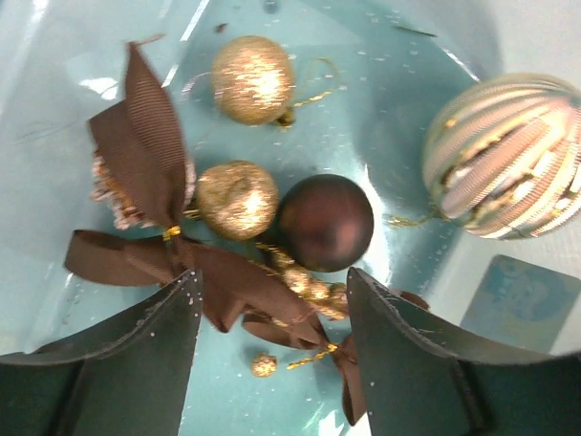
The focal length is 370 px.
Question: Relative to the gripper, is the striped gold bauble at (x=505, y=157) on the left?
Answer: No.

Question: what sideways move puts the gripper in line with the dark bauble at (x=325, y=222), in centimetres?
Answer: right: 2.3

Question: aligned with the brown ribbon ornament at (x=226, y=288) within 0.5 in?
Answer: No.

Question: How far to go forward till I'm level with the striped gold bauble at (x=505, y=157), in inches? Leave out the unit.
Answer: 1.5

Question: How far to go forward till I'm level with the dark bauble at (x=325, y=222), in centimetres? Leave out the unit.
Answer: 2.7

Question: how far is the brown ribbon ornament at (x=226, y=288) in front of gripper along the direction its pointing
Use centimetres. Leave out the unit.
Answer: 0.7

